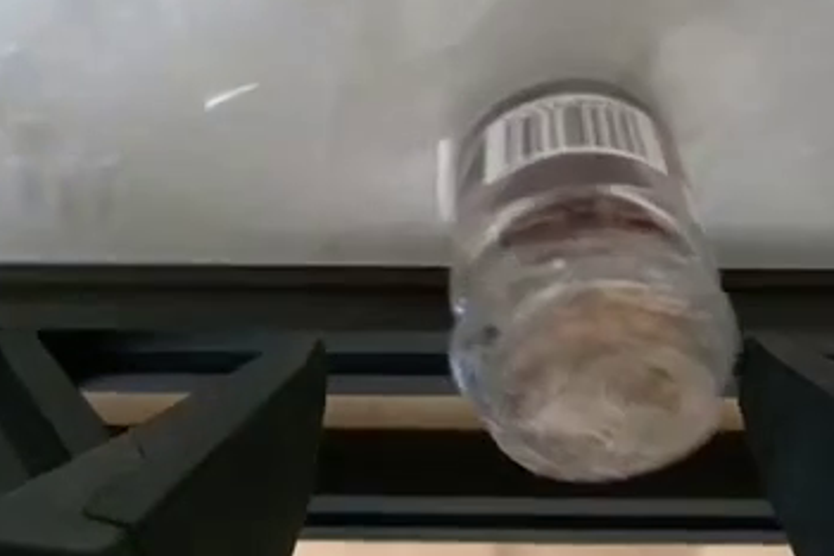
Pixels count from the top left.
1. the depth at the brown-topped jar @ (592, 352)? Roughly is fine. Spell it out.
Ten centimetres.
